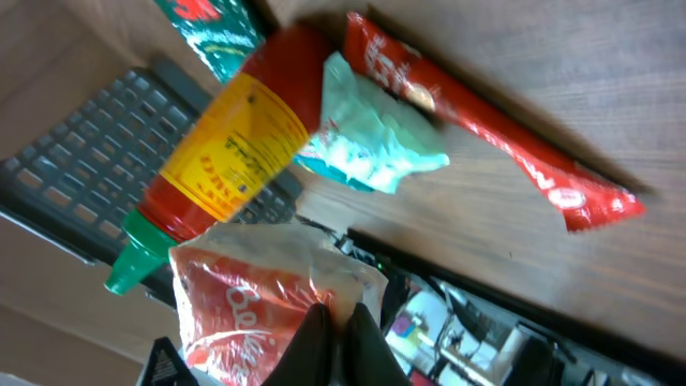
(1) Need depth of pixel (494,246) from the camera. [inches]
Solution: Pixel (494,246) is at a depth of 11.6 inches.
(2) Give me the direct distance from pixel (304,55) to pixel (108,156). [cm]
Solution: A straight line from pixel (304,55) to pixel (108,156) would be 39.8 centimeters long.
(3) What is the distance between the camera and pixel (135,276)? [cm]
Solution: The distance between the lens and pixel (135,276) is 18.4 centimeters.
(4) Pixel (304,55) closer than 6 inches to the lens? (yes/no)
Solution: no
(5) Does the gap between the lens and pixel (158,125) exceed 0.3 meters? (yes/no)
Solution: yes
